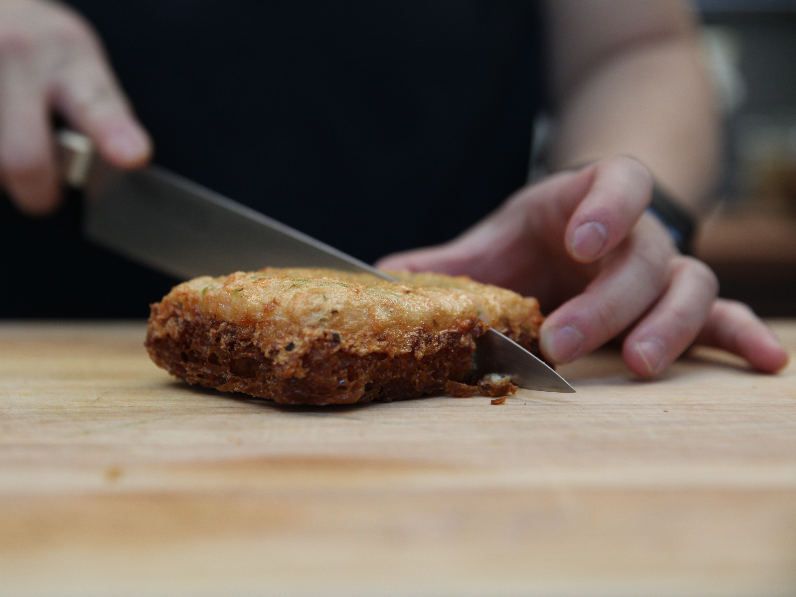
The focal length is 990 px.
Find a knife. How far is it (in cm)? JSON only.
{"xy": [227, 241], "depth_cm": 36.1}
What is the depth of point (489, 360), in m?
0.29
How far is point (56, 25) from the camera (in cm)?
39.5
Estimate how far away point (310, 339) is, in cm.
25.8
